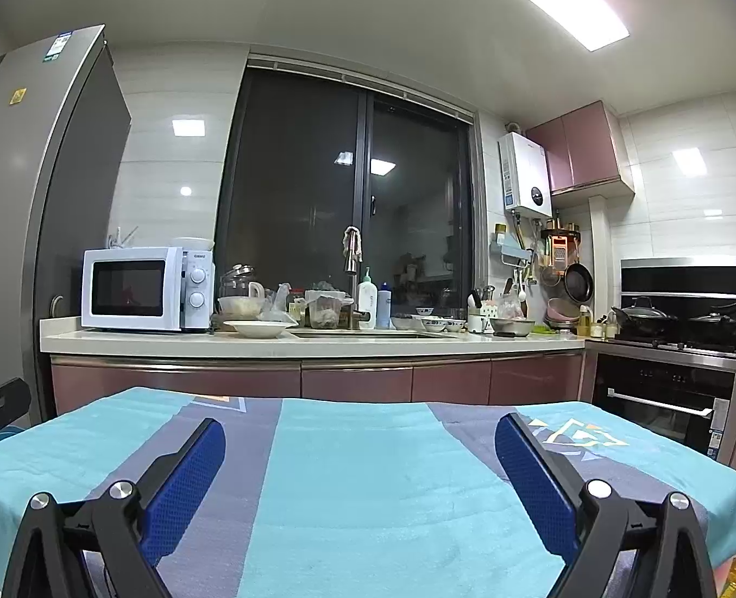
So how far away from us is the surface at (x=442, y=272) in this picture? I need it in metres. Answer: 1.928
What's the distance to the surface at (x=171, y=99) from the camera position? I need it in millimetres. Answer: 1158
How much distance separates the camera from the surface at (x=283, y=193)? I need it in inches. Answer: 59.1
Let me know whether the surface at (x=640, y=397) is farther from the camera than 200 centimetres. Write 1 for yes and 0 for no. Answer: 0
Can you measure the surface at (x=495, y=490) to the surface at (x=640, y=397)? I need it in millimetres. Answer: 1406
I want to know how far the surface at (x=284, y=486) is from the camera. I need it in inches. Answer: 11.0
